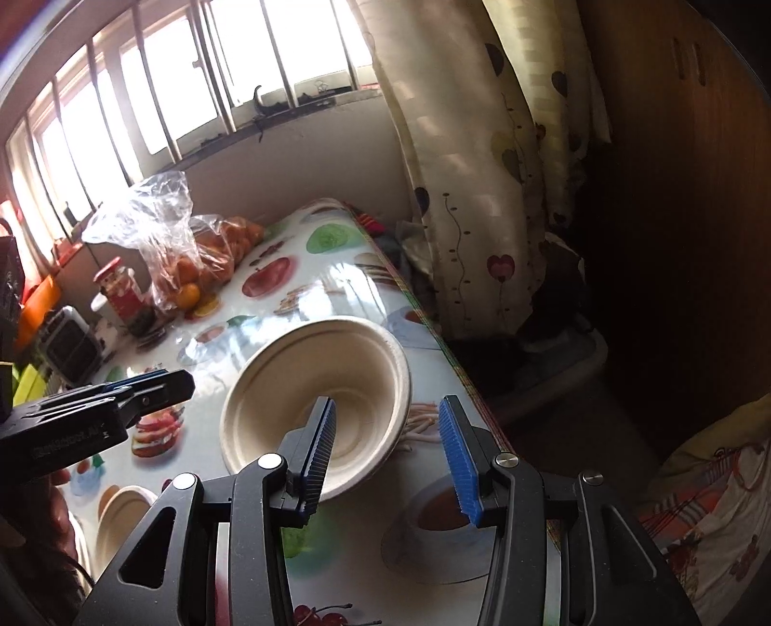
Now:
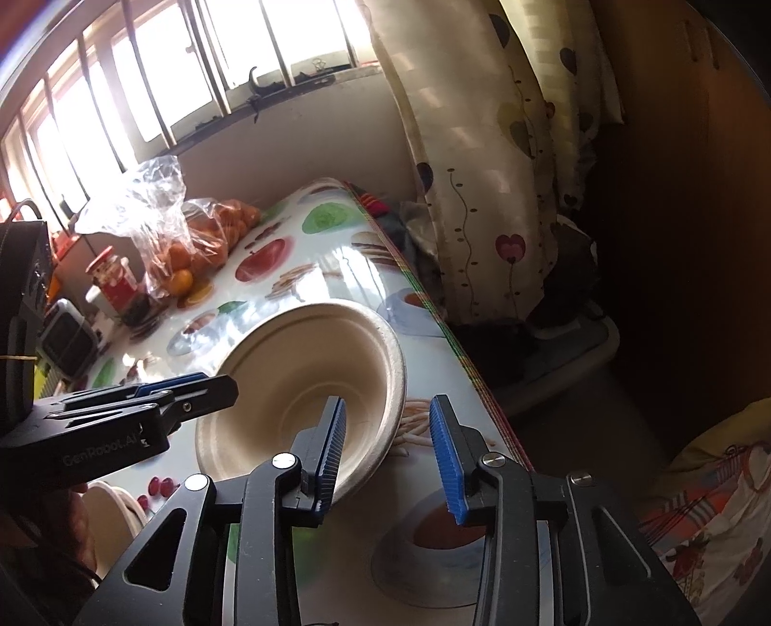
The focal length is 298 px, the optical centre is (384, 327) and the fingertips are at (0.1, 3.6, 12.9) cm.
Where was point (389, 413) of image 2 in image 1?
[397, 415]
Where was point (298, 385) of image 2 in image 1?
[310, 392]
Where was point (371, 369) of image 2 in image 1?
[379, 377]
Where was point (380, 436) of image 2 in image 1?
[388, 435]
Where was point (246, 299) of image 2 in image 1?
[254, 314]
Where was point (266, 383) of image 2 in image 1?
[283, 391]
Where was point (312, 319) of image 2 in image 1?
[323, 333]
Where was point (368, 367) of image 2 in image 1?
[376, 375]
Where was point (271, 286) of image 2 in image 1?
[278, 302]
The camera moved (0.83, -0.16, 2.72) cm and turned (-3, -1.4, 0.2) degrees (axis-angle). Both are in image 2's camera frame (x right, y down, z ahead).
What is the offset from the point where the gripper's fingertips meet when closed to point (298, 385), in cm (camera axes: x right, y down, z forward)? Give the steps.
Match in image 1: (310, 392)
Lens distortion: small
Corrected for the turn = (310, 392) rotated by (3, 1.4, -0.2) degrees = (319, 376)
Disparity in x = 319 - 298 = 21 px
Pixels from centre = 319 - 384 = -65 px
Depth = (focal length · move right - pixels from centre · move ahead) / disparity = (298 · 0.83 - (-65) · 2.72) / 21 = (247.34 - (-176.8)) / 21 = 424.14 / 21 = 20.2 cm
Right of the camera ≈ -6.1 cm
Down from the camera ≈ 4.1 cm
From the fingertips = (right, down, depth) - fingertips = (-6.1, 4.1, 20.2) - (0.1, 3.6, 12.9) = (-6.2, 0.5, 7.3) cm
Between the fingers? no
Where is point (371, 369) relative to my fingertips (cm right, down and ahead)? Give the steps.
Match in image 1: (379, 377)
Lens distortion: small
Corrected for the turn = (379, 377) rotated by (3, 1.4, -0.2) degrees = (386, 361)
Disparity in x = 386 - 371 = 15 px
Pixels from centre = 386 - 384 = 2 px
Depth = (focal length · move right - pixels from centre · move ahead) / disparity = (298 · 0.83 - 2 · 2.72) / 15 = (247.34 - 5.44) / 15 = 241.9 / 15 = 16.1 cm
Right of the camera = (x - centre x) · depth / focal length = (371 - 384) · 16.1 / 298 = -0.7 cm
Down from the camera = (y - centre y) · depth / focal length = (369 - 327) · 16.1 / 298 = 2.3 cm
From the fingertips = (right, down, depth) - fingertips = (-0.7, 2.3, 16.1) - (0.1, 3.6, 12.9) = (-0.8, -1.3, 3.2) cm
Between the fingers? no
